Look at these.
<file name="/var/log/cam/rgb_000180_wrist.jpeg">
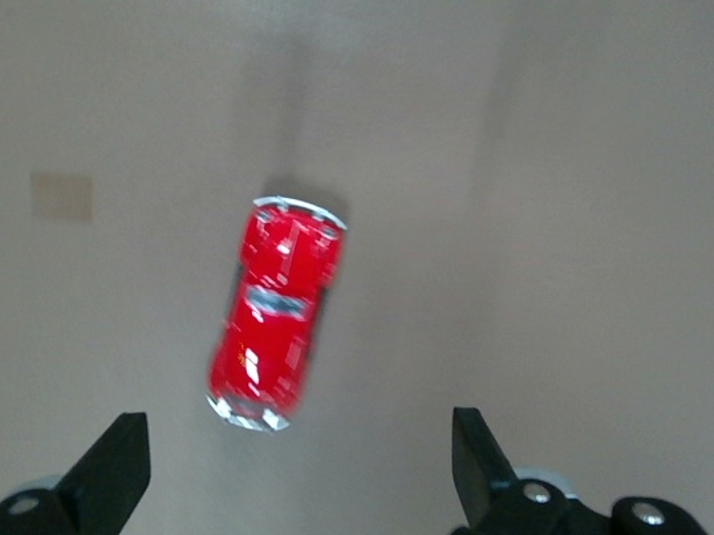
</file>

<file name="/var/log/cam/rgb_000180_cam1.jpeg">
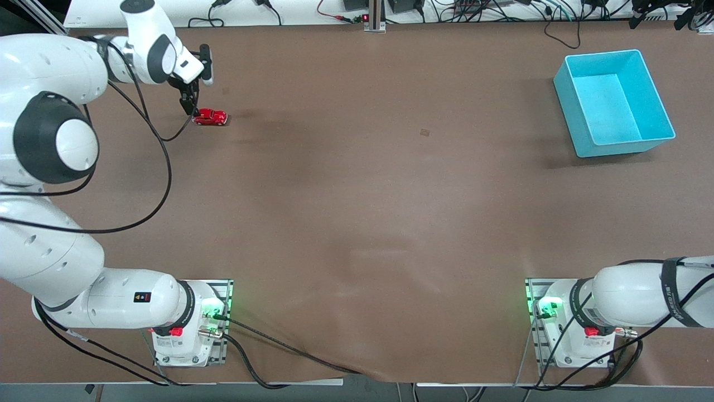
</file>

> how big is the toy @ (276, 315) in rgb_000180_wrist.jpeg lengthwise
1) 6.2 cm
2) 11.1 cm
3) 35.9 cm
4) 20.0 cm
2) 11.1 cm
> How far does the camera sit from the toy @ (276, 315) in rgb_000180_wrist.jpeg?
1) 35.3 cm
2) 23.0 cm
2) 23.0 cm
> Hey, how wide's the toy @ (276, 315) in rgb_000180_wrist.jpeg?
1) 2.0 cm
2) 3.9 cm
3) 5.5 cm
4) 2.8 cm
2) 3.9 cm
